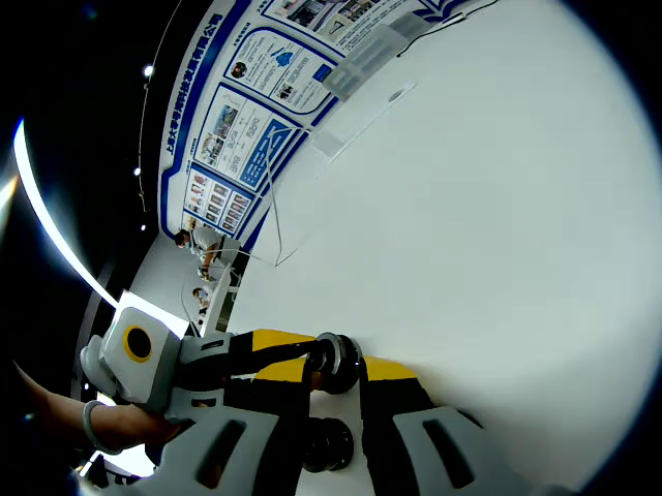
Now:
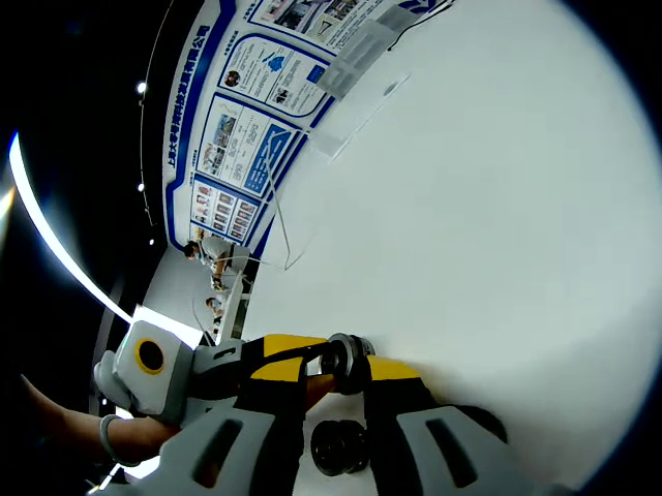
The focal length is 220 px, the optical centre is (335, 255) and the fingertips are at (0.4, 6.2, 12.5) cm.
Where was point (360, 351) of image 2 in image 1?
[350, 351]
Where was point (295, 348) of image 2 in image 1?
[284, 345]
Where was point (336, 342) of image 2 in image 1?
[325, 341]
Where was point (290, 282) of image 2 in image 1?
[280, 278]
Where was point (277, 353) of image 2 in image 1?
[266, 349]
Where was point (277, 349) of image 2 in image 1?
[266, 345]
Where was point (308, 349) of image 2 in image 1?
[297, 346]
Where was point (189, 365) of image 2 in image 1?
[176, 355]
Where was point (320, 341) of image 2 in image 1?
[308, 339]
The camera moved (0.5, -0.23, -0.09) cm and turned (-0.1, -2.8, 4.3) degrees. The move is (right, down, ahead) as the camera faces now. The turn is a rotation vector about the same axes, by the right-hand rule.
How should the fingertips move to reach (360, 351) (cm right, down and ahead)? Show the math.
Match in image 1: (350, 351)
Lens distortion: small
Without the rotation = (350, 351) rotated by (0.1, 2.8, -4.3) degrees = (368, 349)
Parallax in x = 368 − 360 = 8 px, too small to triangulate
Depth ≈ 12.5 cm
Right of the camera ≈ 1.6 cm
Down from the camera ≈ 5.9 cm
From the fingertips = (right, down, depth) − fingertips = (1.6, 5.9, 12.5) − (0.4, 6.2, 12.5) = (1.2, -0.3, 0.0) cm
Between the fingers? yes
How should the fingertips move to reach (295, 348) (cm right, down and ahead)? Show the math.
Match in image 1: (284, 345)
Lens distortion: small
Without the rotation = (284, 345) rotated by (0.1, 2.8, -4.3) degrees = (302, 347)
Parallax in x = 302 − 295 = 7 px, too small to triangulate
Depth ≈ 13.8 cm
Right of the camera ≈ -2.7 cm
Down from the camera ≈ 6.3 cm
From the fingertips = (right, down, depth) − fingertips = (-2.7, 6.3, 13.8) − (0.4, 6.2, 12.5) = (-3.1, 0.1, 1.3) cm
Between the fingers? maybe
